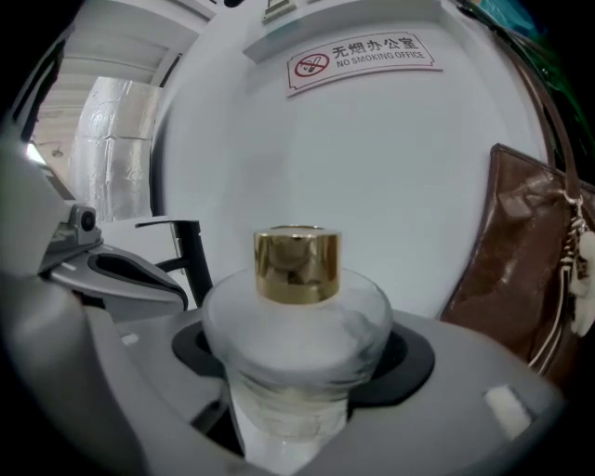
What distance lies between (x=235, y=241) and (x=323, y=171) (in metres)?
0.219

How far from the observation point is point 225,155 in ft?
0.857

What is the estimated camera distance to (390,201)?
14.9 cm

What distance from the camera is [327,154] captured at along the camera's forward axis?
17.4 cm

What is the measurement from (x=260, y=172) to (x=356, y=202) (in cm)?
16.5

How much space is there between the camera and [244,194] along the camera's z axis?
25.0cm

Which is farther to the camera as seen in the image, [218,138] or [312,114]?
[218,138]

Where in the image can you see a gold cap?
[297,265]

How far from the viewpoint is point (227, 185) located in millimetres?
269

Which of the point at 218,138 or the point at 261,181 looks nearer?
the point at 261,181

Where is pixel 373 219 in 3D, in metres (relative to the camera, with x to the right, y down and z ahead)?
(0.093, -0.019, 0.162)

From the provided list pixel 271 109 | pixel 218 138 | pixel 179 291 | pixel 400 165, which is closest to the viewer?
pixel 179 291

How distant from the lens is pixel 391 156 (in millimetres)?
138

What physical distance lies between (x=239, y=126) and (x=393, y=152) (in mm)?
285

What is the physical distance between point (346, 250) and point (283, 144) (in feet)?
0.620

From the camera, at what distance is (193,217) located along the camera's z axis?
1.168 feet

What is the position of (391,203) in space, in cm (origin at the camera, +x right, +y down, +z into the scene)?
(11.2, -3.8, 14.9)

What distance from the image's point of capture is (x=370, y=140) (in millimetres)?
146
